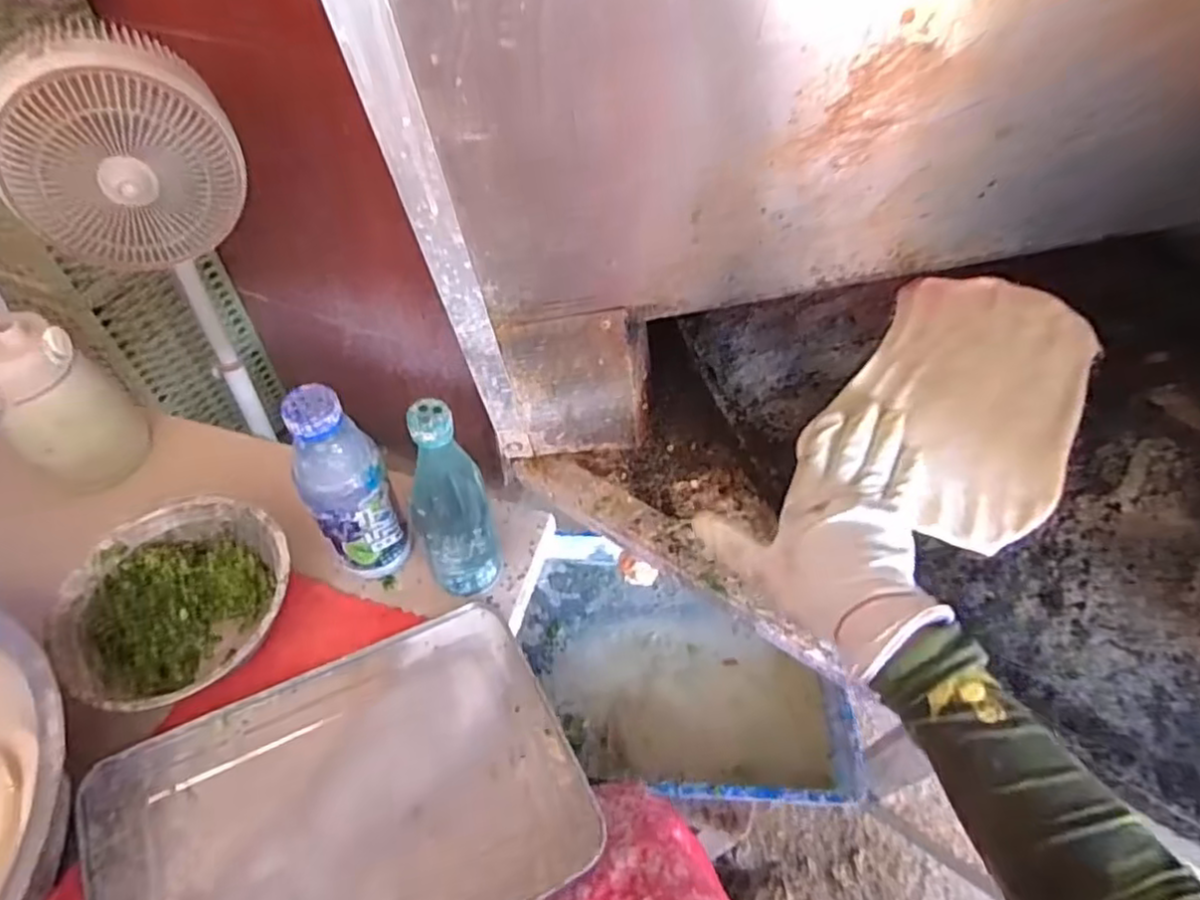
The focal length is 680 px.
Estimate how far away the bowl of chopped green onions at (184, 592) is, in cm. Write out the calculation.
Endpoints: (55, 605), (283, 605)
Physical size ≈ 19.8 cm
Size in the image = 283 - 55 = 228 px
Depth = focal length · physical size / size in the image = 680 · 19.8 / 228 = 59.1 cm
